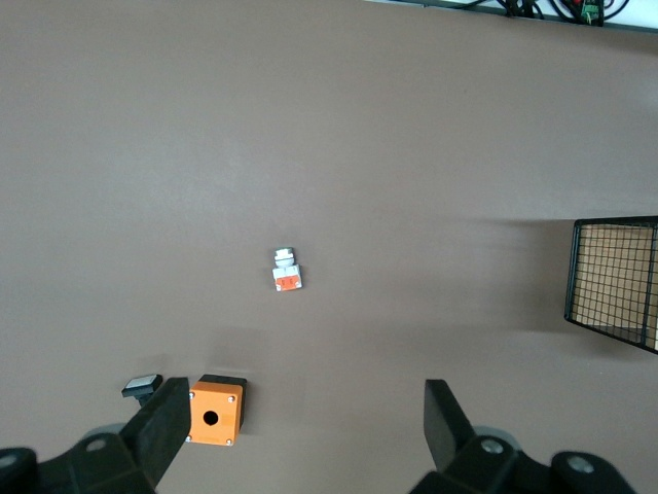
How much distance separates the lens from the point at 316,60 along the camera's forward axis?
601 millimetres

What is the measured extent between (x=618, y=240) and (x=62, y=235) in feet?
2.646

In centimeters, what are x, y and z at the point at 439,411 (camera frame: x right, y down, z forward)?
(3.4, 5.1, 12.8)

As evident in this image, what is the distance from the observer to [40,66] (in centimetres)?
60.2

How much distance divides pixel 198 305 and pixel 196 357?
8.4cm

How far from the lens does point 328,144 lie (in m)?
0.607

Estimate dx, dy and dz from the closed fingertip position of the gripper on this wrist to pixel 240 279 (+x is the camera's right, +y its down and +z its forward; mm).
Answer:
(-133, -19, 454)

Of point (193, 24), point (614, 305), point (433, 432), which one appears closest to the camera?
point (433, 432)

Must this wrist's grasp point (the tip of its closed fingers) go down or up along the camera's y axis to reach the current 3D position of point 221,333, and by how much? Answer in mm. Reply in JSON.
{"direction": "down", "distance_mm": 67}

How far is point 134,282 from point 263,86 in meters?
0.362

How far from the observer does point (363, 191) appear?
61.1 cm

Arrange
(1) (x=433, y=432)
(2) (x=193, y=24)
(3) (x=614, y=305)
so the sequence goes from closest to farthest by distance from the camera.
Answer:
(1) (x=433, y=432) < (3) (x=614, y=305) < (2) (x=193, y=24)

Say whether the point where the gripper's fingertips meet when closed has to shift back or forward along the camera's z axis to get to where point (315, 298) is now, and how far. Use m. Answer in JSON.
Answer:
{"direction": "forward", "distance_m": 0.455}

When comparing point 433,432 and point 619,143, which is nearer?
point 433,432

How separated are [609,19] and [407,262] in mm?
481

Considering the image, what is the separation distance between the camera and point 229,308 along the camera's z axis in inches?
24.46

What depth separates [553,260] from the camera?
0.614 metres

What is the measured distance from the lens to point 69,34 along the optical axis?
0.599 metres

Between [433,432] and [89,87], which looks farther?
[89,87]

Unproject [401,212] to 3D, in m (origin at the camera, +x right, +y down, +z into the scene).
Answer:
(0.106, -0.060, 0.612)

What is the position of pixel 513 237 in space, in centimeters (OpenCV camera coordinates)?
(28.0, -2.2, 61.3)

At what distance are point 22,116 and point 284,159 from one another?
407 millimetres

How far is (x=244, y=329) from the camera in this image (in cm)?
62.3

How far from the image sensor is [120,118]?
1.988ft

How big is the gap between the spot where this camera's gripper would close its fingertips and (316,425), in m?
0.513

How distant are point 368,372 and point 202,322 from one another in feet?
0.893
